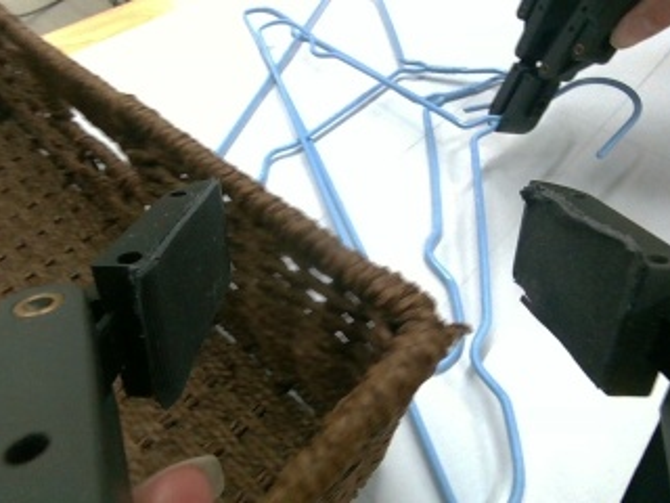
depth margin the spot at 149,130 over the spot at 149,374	81 millimeters
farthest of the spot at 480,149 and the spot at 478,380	The spot at 480,149
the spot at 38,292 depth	75 millimeters
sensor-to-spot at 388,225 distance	279 millimeters
